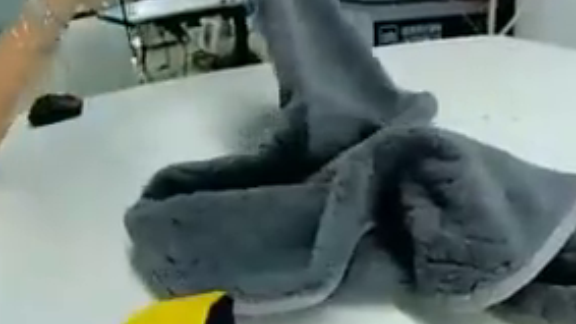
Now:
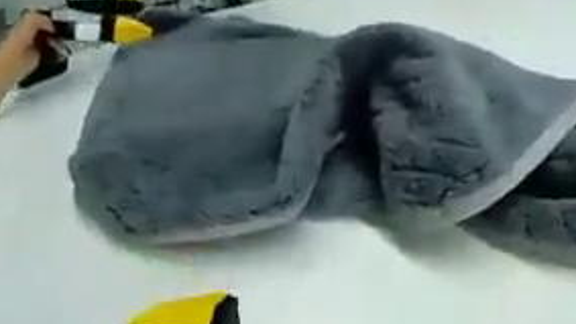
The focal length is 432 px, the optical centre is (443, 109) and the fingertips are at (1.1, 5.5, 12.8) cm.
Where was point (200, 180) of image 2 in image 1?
[237, 259]
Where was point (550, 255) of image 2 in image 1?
out of view
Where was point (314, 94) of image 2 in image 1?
[348, 188]
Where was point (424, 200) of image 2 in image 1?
[458, 289]
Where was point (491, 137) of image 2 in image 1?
[514, 233]
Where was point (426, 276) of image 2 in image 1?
out of view
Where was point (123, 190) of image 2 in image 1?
[164, 258]
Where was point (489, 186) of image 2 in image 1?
[513, 277]
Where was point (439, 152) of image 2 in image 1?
[471, 247]
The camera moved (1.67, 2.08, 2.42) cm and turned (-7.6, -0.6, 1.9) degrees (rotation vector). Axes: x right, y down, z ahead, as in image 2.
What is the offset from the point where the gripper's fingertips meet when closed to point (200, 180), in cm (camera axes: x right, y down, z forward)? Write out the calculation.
Same point in image 1: (237, 259)
Lens distortion: too large to triangulate
Depth by eye ~ 18.7 cm
Right of the camera ~ -12.0 cm
Down from the camera ~ 3.5 cm
From the fingertips = (right, down, depth) - fingertips = (-12.0, 3.5, 18.7) - (1.1, 5.5, 12.8) = (-13.1, -2.0, 5.9) cm
Would the fingertips close on that exact spot? no
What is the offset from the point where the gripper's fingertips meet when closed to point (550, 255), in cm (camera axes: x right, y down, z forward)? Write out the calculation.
Same point in image 1: out of view, so can't triangulate
Depth by eye ~ 17.6 cm
Right of the camera ~ 4.6 cm
Down from the camera ~ 6.4 cm
From the fingertips = (right, down, depth) - fingertips = (4.6, 6.4, 17.6) - (1.1, 5.5, 12.8) = (3.5, 0.9, 4.8) cm
Would the fingertips close on that exact spot? no
